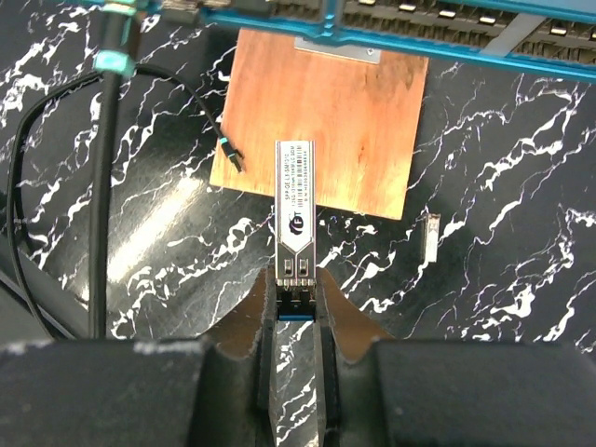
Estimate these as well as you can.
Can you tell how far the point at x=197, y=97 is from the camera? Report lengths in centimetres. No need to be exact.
41
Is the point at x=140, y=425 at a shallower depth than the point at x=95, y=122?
Yes.
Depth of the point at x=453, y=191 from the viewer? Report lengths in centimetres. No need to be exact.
43
